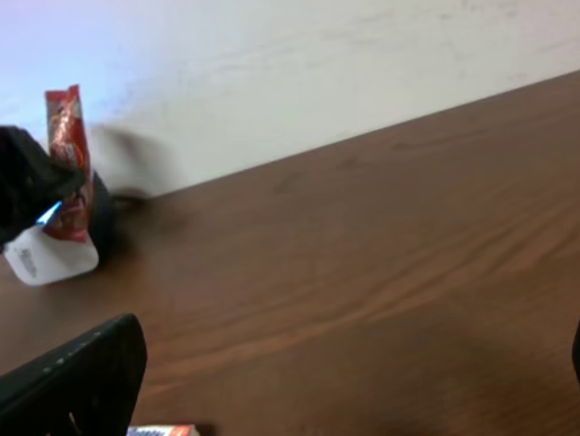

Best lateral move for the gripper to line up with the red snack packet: left.
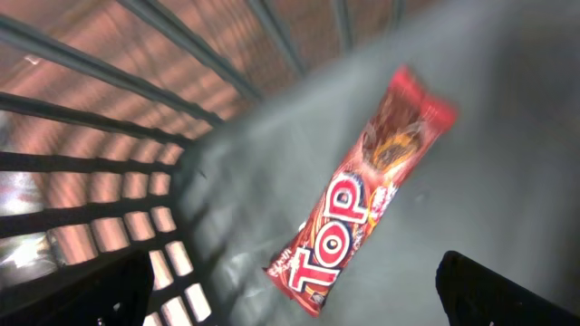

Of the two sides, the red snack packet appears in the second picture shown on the right.
